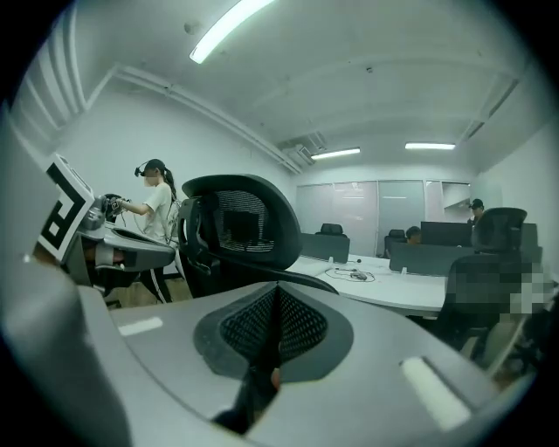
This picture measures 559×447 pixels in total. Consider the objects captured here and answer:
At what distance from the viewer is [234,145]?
100.90 inches

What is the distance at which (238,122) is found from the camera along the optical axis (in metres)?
2.071

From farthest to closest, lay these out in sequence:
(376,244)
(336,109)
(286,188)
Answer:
1. (286,188)
2. (376,244)
3. (336,109)

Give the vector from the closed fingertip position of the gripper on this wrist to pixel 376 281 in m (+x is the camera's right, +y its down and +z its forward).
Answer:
(0.651, 0.355, 0.614)

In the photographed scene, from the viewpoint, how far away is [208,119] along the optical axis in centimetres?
200.2

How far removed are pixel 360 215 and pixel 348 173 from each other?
3.799 feet

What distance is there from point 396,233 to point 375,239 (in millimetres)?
518

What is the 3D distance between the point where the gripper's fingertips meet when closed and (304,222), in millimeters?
3824

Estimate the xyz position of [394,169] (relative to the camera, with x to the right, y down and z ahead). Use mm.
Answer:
(2740, -1222, 2475)

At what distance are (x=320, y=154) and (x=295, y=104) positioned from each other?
48.60 inches

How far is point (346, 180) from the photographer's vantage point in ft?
10.542

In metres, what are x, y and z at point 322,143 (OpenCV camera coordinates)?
(1.124, -2.041, 3.123)

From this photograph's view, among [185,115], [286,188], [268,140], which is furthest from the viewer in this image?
[286,188]

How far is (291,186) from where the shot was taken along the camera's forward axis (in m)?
4.219

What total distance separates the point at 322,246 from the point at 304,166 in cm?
341.0

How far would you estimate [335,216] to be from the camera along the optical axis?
10.884 feet

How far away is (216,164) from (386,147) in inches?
157.94

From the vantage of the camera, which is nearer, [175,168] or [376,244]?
[175,168]

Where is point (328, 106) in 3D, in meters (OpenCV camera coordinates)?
(0.973, -2.281, 2.075)

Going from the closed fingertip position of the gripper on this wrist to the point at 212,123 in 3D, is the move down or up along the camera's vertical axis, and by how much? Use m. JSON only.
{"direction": "up", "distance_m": 1.969}

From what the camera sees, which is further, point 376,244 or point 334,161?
point 334,161

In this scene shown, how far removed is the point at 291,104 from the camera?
212.9cm

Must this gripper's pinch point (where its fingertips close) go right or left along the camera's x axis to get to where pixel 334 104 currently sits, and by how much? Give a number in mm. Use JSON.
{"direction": "right", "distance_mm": 1060}

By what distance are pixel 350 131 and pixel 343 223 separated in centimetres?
233.9

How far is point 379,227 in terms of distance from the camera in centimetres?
266.2

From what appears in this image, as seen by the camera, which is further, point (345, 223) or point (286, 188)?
point (286, 188)

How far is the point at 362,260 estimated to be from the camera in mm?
1266
